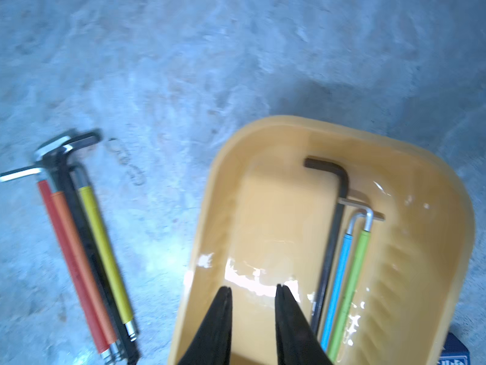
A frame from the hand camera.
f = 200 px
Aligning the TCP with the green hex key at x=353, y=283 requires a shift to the right.
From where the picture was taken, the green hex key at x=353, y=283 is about eighteen centimetres away.
